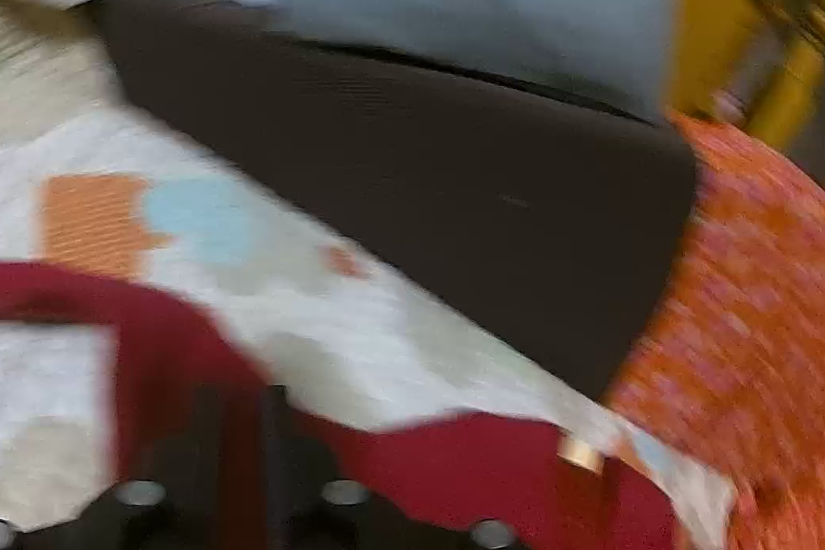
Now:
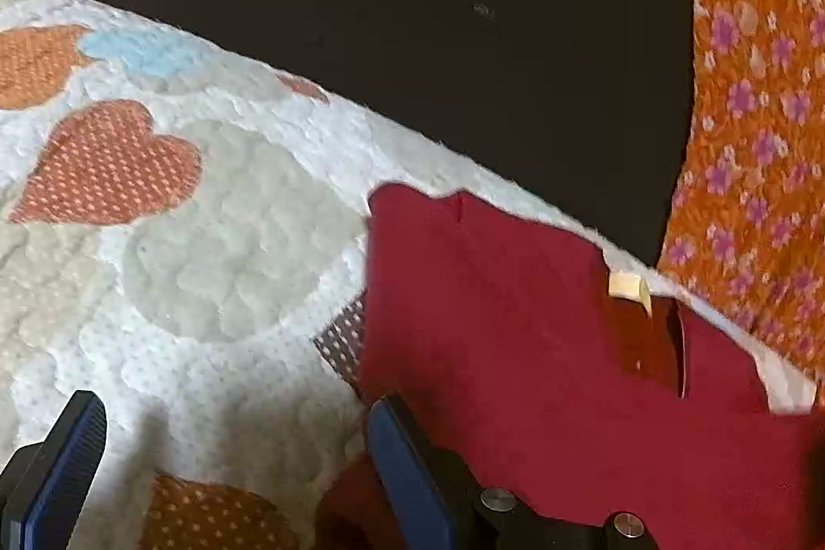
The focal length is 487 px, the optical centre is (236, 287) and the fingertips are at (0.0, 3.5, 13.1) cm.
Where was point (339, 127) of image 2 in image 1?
[378, 319]
